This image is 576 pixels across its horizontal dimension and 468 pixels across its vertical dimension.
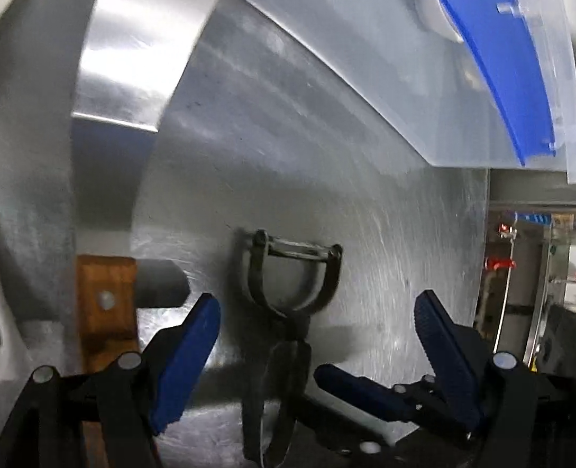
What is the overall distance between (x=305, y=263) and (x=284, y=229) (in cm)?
2.4

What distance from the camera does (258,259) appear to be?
0.537 ft

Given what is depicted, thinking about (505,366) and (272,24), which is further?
(272,24)

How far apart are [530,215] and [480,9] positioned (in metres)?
0.536

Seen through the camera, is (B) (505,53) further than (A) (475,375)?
Yes

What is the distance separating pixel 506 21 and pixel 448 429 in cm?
18.7

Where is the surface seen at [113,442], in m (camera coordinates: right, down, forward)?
(-0.038, 0.044, 0.051)

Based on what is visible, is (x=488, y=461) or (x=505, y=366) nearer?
(x=488, y=461)

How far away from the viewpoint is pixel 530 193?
0.446 meters

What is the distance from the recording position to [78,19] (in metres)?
0.090

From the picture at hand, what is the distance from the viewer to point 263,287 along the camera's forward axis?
0.561 ft

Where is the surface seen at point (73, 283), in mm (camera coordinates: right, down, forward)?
(-82, 20, 104)

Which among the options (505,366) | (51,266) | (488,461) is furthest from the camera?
(51,266)

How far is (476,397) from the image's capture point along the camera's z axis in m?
0.065

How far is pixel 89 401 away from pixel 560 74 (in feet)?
0.718

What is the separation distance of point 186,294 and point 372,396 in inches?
4.10

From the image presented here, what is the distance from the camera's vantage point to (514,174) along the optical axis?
0.468 meters

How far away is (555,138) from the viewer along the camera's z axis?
5.79 inches

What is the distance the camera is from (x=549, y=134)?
0.145m

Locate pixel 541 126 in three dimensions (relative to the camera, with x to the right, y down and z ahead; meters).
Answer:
(0.150, -0.063, 0.142)

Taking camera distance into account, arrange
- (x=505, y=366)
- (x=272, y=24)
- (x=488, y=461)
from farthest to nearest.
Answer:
(x=272, y=24)
(x=505, y=366)
(x=488, y=461)

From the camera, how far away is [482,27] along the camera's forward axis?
9.5 centimetres

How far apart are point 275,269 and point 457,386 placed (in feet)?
0.385
